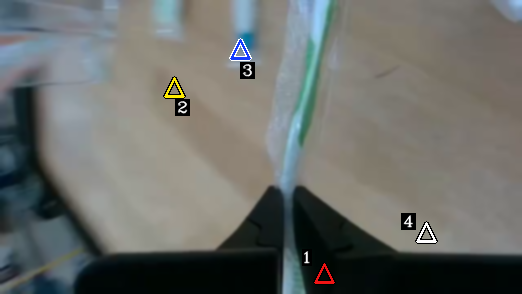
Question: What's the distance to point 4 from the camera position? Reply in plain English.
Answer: 14.2 cm or so.

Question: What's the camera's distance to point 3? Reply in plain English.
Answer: Close to 18.1 cm.

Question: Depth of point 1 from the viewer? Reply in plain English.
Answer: Its depth is about 6.5 cm.

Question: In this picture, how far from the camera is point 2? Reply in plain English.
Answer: Somewhere near 23.0 cm.

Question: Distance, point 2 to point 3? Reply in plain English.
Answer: About 8.0 cm, straight-line.

